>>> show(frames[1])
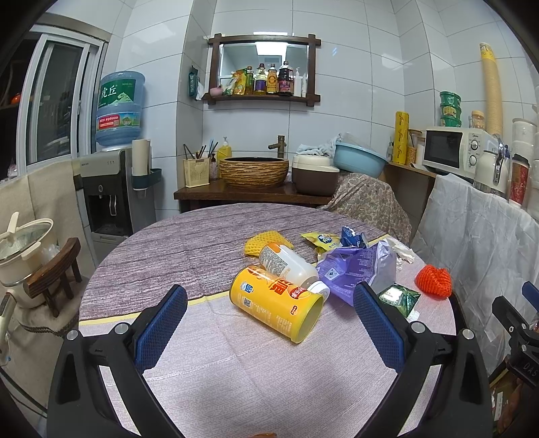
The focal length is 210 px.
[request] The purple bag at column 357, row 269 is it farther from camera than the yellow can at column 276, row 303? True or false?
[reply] True.
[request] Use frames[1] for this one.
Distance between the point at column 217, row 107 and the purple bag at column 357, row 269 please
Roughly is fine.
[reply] 136 cm.
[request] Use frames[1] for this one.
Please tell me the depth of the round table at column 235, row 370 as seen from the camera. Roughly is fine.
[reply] 19 cm.
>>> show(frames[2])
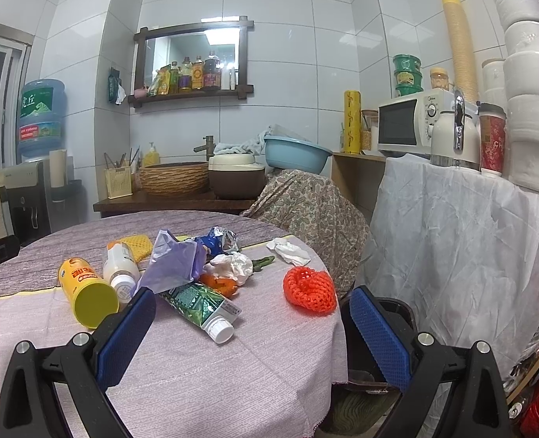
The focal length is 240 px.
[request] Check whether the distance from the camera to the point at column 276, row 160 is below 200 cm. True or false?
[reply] True.
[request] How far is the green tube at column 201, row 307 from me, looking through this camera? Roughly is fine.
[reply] 25 cm.
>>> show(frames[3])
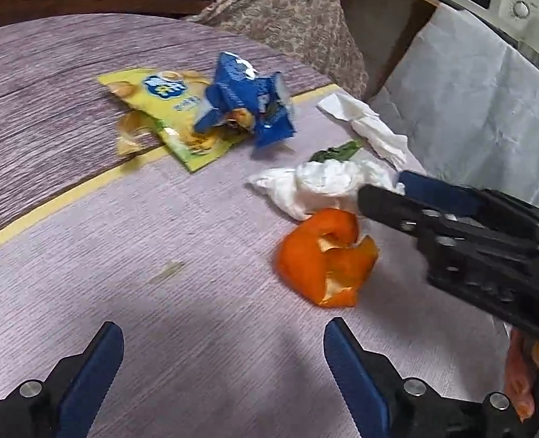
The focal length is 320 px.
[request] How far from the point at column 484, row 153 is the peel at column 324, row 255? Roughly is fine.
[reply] 58 cm.
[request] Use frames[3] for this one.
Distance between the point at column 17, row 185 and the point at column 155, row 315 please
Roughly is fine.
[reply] 13 cm.
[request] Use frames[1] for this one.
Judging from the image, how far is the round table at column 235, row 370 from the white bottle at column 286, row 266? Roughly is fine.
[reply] 17 cm.
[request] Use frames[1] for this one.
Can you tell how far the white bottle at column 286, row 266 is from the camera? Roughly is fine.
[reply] 31 cm.
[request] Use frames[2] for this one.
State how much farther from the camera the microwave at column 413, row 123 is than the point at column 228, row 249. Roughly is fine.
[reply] 30 cm.
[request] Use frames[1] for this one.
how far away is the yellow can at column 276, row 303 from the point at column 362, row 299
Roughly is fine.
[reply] 15 cm.
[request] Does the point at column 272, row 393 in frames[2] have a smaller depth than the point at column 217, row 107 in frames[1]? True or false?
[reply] True.
